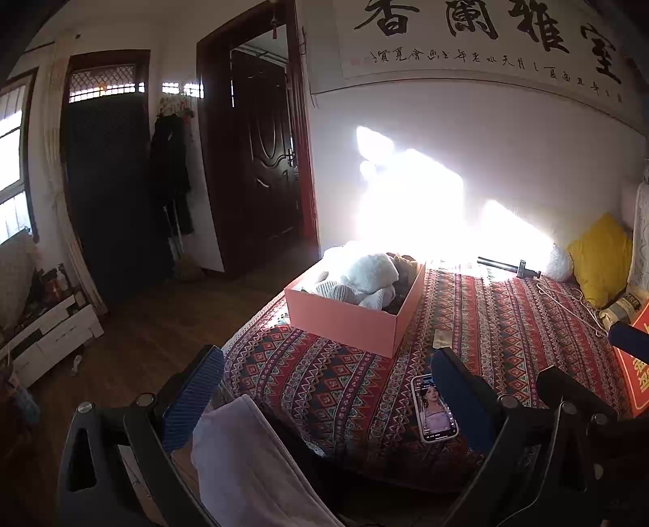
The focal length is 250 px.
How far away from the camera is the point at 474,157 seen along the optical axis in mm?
786

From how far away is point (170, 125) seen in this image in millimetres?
1370

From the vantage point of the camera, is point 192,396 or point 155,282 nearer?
point 192,396

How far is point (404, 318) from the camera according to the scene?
0.50 metres

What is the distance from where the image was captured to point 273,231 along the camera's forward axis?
2.19 meters

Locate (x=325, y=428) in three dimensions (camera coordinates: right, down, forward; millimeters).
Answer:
(4, 272, 379)

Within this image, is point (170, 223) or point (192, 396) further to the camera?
point (170, 223)

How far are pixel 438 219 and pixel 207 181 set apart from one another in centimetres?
147.2

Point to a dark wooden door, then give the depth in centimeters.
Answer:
[259, 154], 186.6 centimeters

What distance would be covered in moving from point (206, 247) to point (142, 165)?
0.91 meters

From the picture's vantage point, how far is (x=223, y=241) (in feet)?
5.68

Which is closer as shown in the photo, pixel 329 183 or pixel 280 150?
pixel 329 183

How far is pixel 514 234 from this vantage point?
80.6 cm

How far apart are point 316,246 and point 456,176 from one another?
788mm

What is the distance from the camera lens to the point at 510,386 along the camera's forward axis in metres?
0.34

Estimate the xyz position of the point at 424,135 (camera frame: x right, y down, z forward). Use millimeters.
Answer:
(411, -565, 853)

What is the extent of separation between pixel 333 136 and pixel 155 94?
5.509ft

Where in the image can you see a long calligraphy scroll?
[486,36]

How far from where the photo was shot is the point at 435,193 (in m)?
0.93
